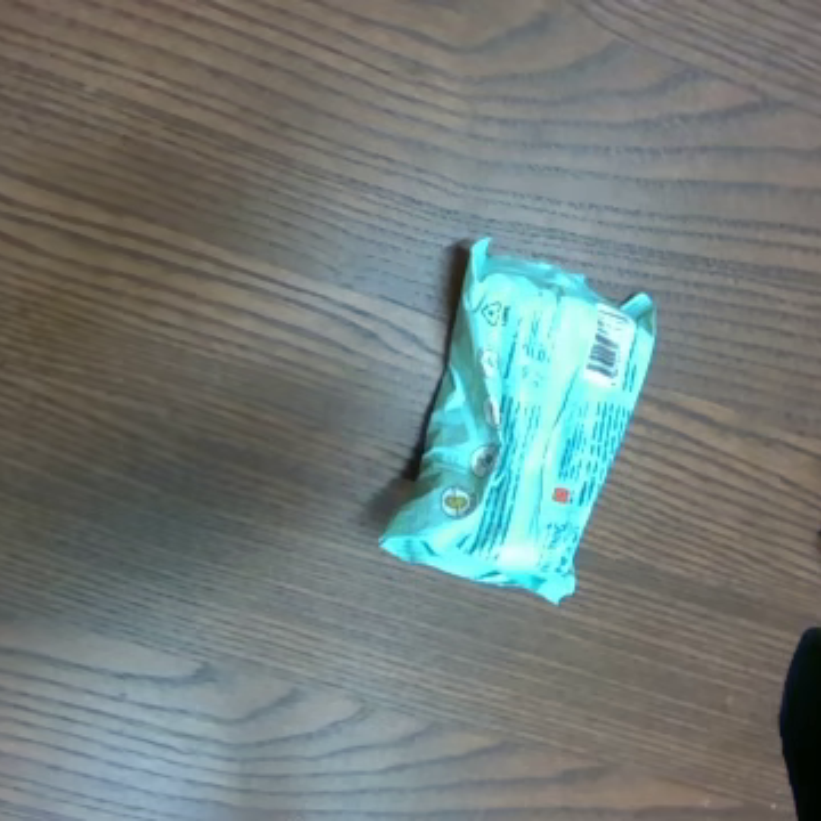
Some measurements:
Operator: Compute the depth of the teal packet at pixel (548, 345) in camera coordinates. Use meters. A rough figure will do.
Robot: 0.27 meters
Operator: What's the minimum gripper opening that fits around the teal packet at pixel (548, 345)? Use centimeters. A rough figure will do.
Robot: 7 centimeters
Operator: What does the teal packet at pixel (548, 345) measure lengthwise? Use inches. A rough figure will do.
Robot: 5 inches
